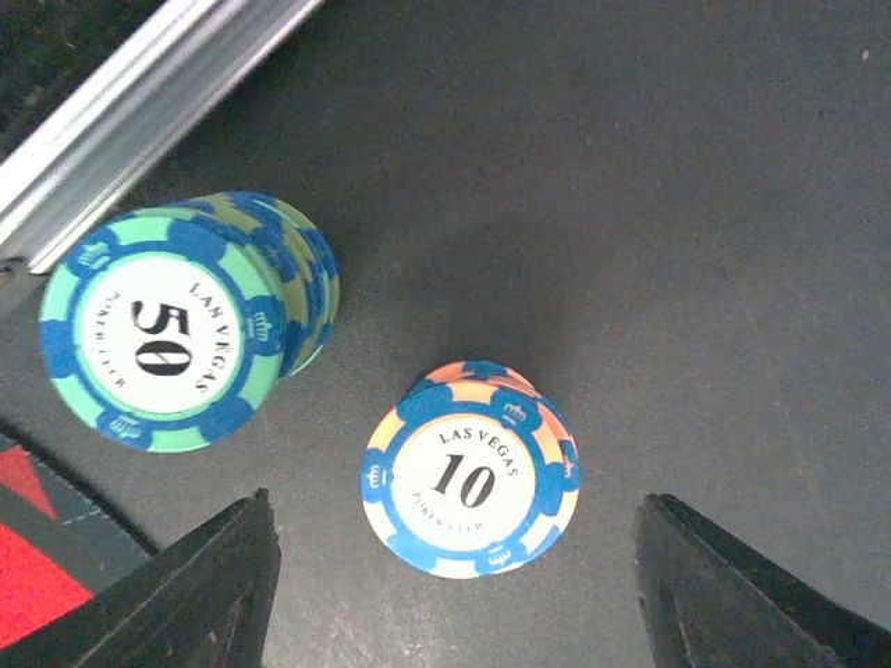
narrower than 2.4 cm, the poker chip at pixel [471, 462]?
no
Compute the depth of the poker chip at pixel [471, 462] in camera coordinates.
The picture puts the poker chip at pixel [471, 462] at a depth of 10.4 cm.
